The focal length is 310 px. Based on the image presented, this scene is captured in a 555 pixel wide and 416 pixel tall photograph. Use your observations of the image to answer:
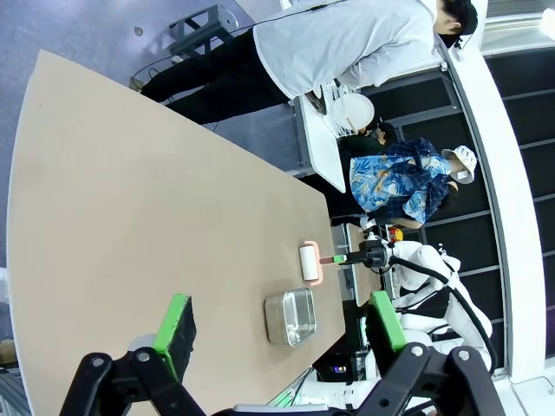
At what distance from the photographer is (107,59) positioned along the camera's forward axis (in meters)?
1.284

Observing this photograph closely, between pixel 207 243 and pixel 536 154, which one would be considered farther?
pixel 536 154

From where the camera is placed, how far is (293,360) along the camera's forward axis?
2.456 feet

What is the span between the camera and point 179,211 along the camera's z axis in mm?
500

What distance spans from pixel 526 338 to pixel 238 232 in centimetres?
458.1

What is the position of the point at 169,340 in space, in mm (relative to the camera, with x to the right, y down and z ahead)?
(-42, 50, 113)

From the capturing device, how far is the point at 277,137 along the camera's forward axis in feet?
10.225

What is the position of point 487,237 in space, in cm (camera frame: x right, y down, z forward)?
(301.7, 34.3, 380.2)

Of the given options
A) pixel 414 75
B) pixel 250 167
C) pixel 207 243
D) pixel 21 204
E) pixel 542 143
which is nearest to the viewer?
pixel 21 204

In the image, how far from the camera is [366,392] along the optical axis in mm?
958

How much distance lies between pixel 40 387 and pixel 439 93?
5331 millimetres

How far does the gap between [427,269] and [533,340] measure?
13.333ft

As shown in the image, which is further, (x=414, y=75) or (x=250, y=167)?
(x=414, y=75)

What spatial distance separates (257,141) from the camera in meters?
2.707

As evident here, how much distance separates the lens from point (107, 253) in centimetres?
35.6

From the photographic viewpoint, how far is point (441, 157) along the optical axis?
1752 mm

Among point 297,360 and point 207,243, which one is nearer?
point 207,243

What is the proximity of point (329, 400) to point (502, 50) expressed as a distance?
17.085ft

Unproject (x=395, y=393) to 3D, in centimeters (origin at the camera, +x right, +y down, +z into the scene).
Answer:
(3.5, 5.3, 7.8)

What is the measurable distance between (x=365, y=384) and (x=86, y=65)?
178.2 cm

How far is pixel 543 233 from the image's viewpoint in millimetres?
3264

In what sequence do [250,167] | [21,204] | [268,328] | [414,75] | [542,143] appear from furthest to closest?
[414,75], [542,143], [250,167], [268,328], [21,204]

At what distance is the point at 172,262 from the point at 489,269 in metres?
4.639
